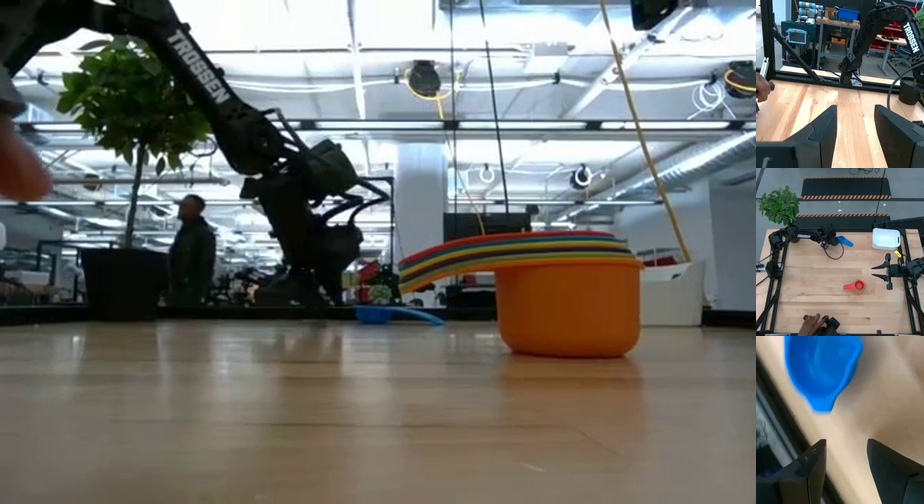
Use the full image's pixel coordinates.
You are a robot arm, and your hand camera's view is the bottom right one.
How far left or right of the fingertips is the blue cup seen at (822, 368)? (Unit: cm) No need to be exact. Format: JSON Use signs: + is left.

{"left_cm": 2}

